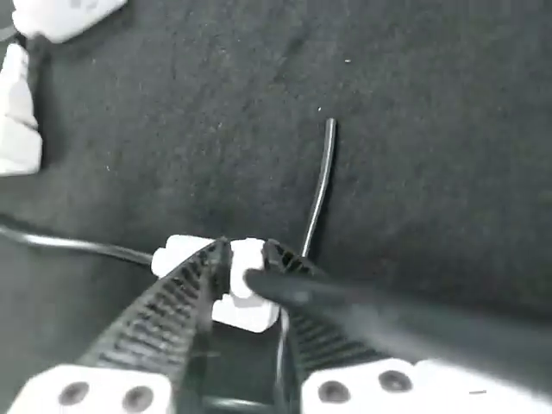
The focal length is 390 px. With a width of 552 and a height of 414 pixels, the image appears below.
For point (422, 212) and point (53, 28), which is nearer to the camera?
point (422, 212)

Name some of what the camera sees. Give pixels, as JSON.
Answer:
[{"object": "socket", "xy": [60, 13]}, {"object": "loose black wire", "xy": [318, 191]}]

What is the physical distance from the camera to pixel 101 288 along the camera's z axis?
0.642 feet

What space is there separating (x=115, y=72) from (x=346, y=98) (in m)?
0.129

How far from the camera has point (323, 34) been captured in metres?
0.189

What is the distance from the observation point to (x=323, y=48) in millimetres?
188

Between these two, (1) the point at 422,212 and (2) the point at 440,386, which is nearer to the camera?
(2) the point at 440,386

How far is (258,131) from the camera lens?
7.47 inches

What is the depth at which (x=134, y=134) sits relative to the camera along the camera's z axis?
0.678 feet

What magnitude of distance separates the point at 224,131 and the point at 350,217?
7.6 centimetres

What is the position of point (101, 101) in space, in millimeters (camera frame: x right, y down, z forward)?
(-100, -58, 215)

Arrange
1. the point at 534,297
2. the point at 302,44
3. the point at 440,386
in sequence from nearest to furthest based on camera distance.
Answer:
the point at 440,386 → the point at 534,297 → the point at 302,44

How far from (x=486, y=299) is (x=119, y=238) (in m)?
0.171

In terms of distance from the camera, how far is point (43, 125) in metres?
0.223

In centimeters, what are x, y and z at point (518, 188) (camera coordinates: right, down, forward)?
(9.6, -0.8, 15.9)

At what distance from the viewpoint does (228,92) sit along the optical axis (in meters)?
0.196

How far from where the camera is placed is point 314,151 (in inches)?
7.16

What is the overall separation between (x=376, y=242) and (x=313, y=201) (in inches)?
1.31
